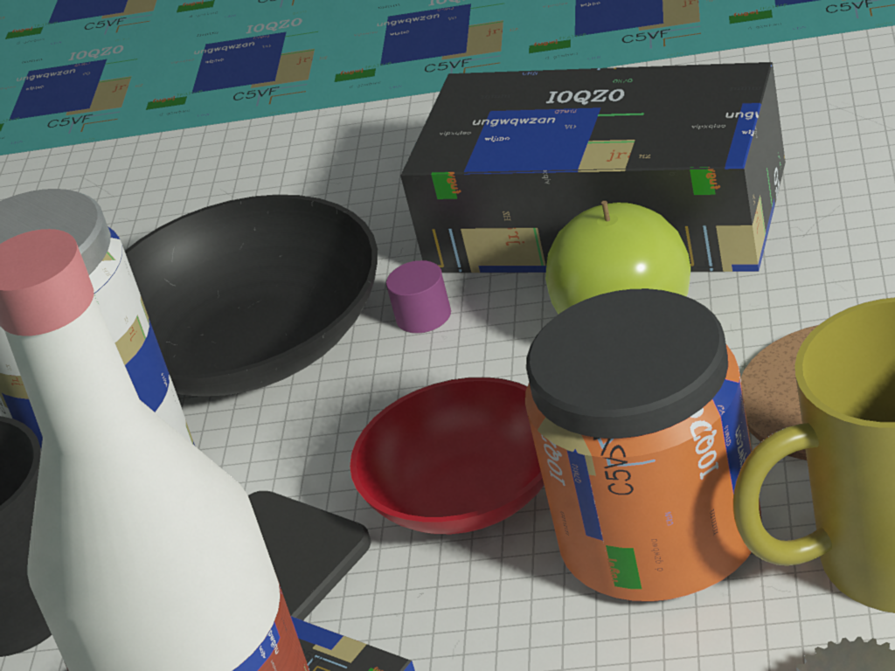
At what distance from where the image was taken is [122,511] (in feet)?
2.170

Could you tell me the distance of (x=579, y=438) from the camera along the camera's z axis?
2.766 feet

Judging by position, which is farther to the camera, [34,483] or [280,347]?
[280,347]

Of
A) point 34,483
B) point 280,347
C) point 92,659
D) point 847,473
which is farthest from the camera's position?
point 280,347

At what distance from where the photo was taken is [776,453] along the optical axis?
32.41 inches

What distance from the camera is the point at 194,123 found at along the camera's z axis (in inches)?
108.37

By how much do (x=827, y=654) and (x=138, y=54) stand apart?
223.9 cm

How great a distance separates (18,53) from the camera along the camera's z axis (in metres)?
3.006

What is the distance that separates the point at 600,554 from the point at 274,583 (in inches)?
7.95

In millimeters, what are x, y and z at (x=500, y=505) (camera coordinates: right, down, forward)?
(23, 73, 916)

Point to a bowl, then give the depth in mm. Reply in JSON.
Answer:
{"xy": [253, 288], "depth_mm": 1123}

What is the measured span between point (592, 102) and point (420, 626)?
1.028 feet

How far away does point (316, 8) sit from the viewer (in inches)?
115.43

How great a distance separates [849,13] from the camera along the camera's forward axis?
2639mm

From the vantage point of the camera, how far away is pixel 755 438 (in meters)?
0.958

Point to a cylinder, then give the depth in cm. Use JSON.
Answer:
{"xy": [419, 296], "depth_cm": 105.6}

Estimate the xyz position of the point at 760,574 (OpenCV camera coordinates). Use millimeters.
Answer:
(130, 100, 891)

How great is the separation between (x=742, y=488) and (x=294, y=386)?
298 mm
